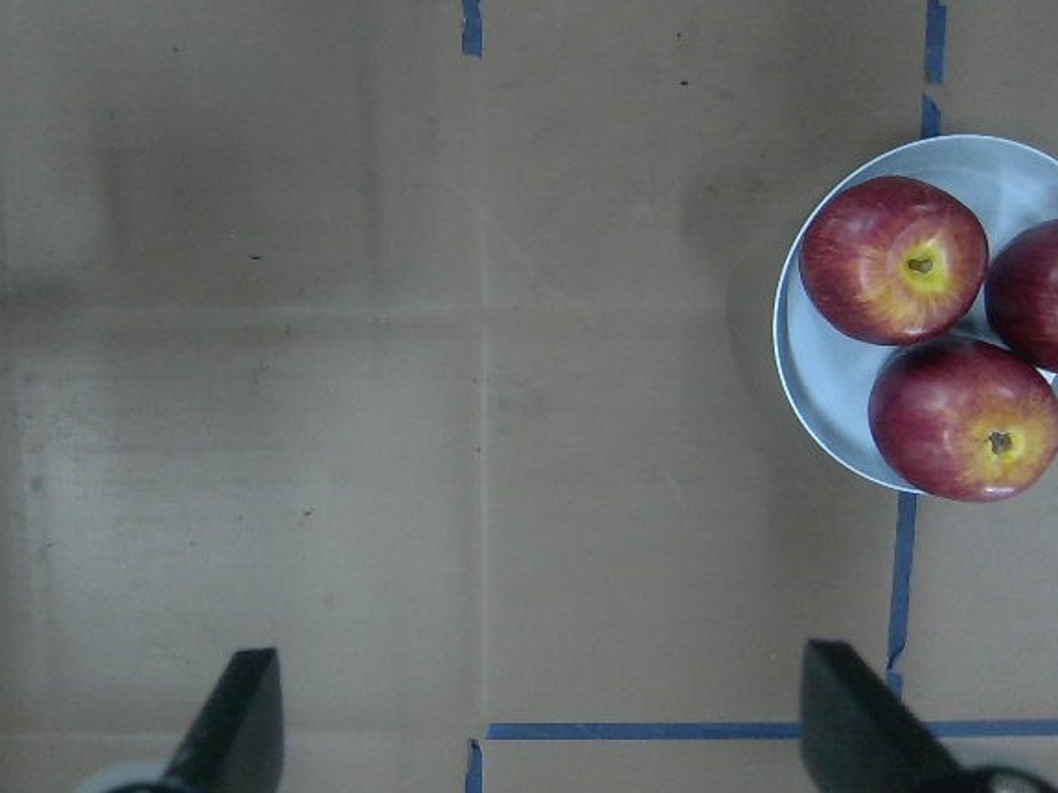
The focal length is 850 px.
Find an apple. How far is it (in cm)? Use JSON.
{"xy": [893, 254], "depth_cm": 37.8}
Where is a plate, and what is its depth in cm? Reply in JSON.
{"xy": [1007, 181], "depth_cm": 43.5}
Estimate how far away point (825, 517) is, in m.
0.466
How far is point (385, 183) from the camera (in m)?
0.443
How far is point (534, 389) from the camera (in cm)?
45.7
